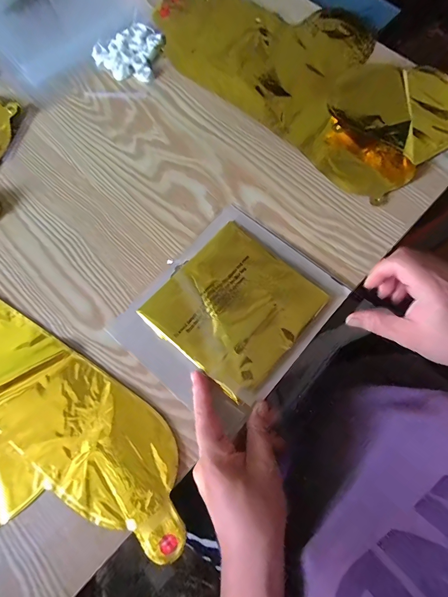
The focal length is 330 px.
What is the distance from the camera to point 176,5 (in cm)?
44.1

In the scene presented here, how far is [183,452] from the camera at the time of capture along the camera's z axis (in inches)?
11.89

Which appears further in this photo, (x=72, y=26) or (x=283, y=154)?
(x=72, y=26)

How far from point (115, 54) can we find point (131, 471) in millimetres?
502

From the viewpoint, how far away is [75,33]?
0.456 meters

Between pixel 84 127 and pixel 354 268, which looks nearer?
pixel 354 268

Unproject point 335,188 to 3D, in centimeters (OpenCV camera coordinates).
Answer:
(12.6, -12.5, 36.8)

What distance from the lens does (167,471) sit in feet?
0.967

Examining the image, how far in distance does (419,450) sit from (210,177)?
0.329m

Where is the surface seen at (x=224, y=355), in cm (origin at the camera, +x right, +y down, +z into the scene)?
(0.1, 5.4, 31.0)

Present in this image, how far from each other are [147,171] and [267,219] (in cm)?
15.7

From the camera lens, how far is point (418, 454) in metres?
0.219

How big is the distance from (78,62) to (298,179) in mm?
340

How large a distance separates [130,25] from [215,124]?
20.2cm

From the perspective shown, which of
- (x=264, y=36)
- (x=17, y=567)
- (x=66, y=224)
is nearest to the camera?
(x=17, y=567)

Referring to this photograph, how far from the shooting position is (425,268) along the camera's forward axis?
0.905ft

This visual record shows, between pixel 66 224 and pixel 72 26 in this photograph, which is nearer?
pixel 66 224

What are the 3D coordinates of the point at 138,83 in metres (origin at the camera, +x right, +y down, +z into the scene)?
(-0.110, -0.280, 0.424)

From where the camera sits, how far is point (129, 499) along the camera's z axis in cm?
28.9

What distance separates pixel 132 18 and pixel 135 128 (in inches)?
7.12

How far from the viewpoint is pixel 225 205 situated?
1.223 feet

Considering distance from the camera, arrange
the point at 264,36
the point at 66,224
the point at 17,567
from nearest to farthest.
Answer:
1. the point at 17,567
2. the point at 66,224
3. the point at 264,36

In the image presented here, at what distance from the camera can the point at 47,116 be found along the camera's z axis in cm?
41.4
